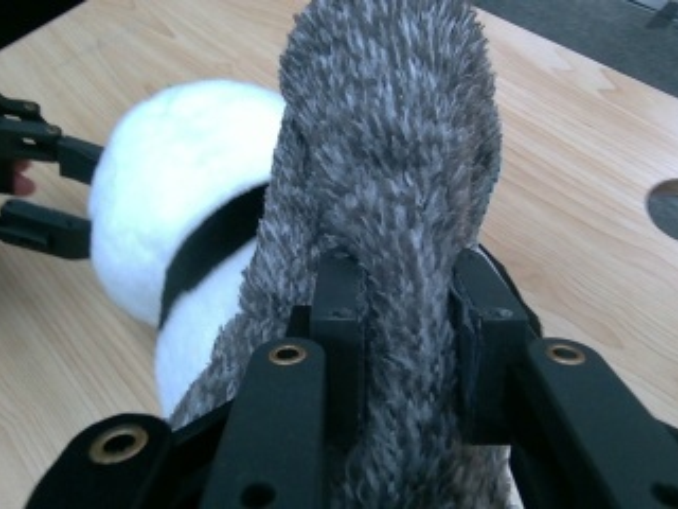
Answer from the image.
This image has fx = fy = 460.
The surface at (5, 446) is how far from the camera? approx. 26.6cm
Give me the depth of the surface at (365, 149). approx. 9.6cm
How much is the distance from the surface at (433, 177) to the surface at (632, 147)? approx. 28.2cm
